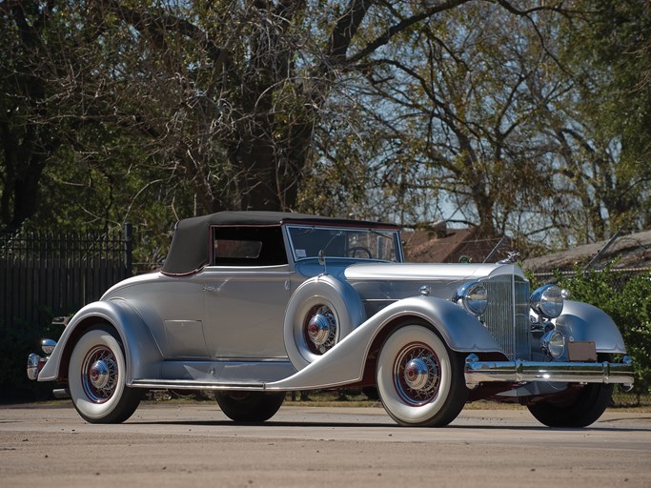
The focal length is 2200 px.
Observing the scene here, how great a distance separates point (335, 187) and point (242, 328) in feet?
53.9

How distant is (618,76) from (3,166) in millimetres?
13802

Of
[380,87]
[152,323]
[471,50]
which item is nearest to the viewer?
[152,323]

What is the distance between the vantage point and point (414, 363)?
1734 centimetres

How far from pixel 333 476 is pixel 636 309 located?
1578 cm

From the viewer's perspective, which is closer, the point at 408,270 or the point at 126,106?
the point at 408,270

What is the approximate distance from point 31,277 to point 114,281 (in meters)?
1.44

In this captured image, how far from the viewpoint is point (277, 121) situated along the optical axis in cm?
3407

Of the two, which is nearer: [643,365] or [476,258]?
[643,365]

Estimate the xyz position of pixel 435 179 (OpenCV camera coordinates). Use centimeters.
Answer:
(213, -125, 4284)

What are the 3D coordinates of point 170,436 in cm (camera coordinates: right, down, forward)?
(-113, 140, 1601)

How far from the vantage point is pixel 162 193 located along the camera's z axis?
4333 centimetres

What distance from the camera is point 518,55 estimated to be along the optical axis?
164ft

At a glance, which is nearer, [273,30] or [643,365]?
[643,365]

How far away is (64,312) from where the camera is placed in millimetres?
32244

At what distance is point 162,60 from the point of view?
32.5m

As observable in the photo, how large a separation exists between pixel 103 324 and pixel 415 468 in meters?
10.1

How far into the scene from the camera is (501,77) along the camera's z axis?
5172 cm

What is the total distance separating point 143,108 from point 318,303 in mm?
14797

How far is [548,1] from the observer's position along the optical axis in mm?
43995

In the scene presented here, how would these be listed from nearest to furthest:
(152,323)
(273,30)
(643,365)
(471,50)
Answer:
(152,323), (643,365), (273,30), (471,50)

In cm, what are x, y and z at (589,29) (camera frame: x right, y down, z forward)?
(544, -442, 4533)

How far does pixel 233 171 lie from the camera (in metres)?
35.1
